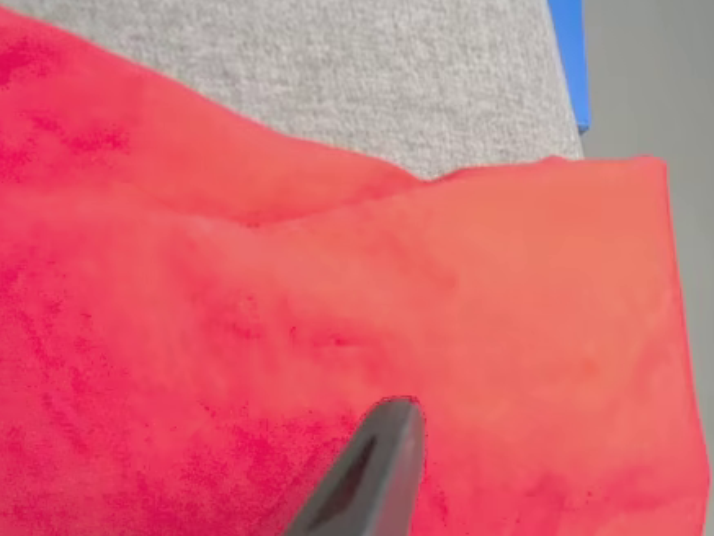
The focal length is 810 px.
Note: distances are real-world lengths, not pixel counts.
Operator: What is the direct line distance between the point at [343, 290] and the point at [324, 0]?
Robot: 2.8 inches
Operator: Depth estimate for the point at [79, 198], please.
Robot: 5.8 inches, roughly.
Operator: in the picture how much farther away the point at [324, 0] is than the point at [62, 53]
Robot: I'd say 1.9 inches.
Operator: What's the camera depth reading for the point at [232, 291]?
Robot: That's 5.9 inches.
